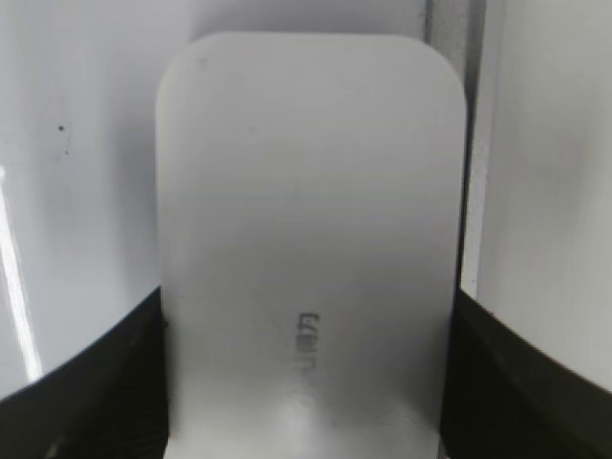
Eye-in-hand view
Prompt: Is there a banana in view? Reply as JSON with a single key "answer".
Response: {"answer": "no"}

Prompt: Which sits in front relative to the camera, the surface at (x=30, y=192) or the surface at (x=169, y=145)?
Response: surface at (x=169, y=145)

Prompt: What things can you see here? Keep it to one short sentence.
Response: I can see a grey rounded block-like object, two dark gripper fingers and pale surfaces behind them.

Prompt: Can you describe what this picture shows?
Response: A close-up of a pale grey, rounded rectangular object with small dark printed characters, between dark gripper fingers and in front of light-coloured surfaces.

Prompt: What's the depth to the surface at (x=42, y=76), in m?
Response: 0.129

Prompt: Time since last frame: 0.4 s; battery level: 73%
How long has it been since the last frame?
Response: 0.4 s

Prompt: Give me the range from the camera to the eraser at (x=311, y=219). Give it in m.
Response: 0.092

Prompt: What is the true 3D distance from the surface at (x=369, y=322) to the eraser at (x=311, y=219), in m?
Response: 0.024

